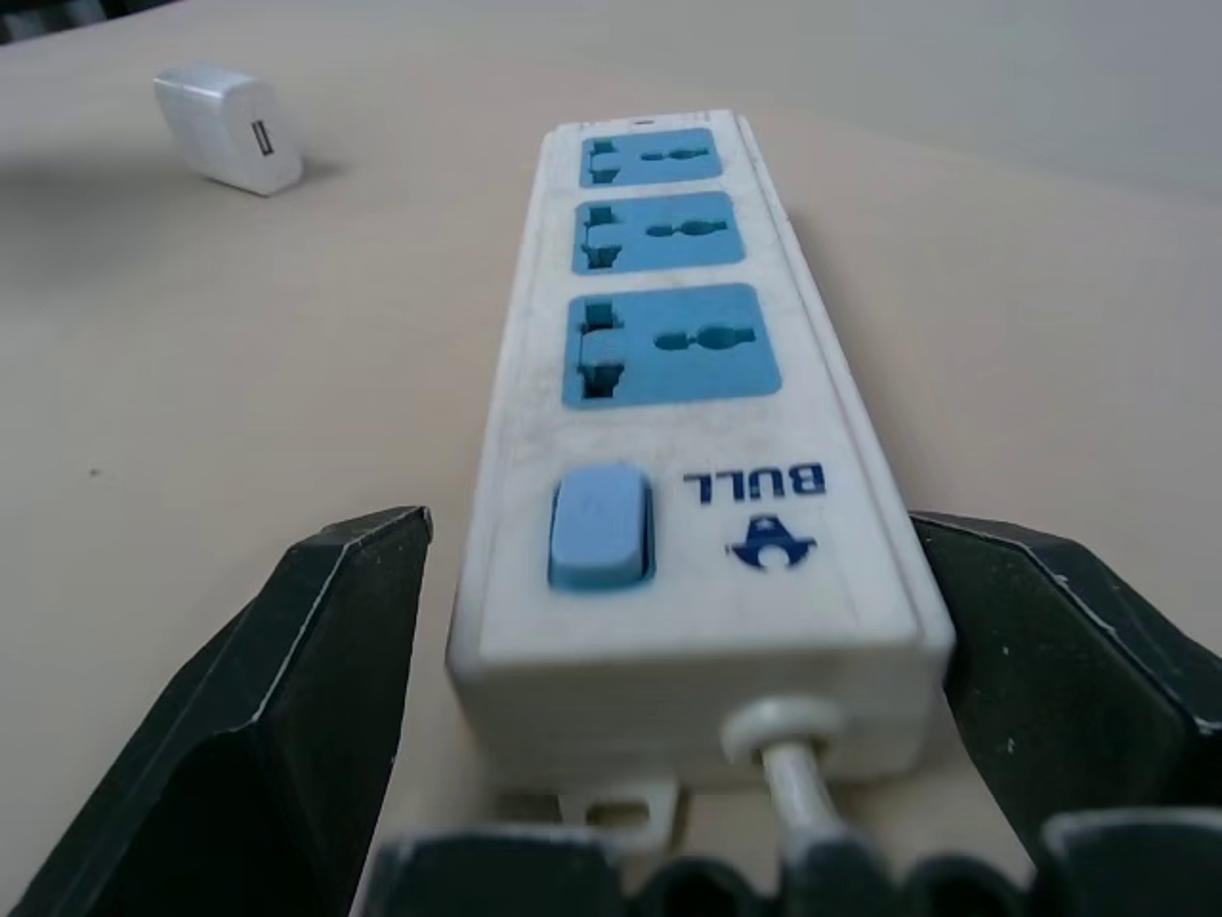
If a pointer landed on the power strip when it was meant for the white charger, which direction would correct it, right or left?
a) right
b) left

b)

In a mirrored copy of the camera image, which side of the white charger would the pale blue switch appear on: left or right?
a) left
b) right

a)

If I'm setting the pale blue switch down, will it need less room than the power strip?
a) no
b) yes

b)

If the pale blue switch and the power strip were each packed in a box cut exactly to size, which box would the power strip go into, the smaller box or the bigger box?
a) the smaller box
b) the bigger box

b)

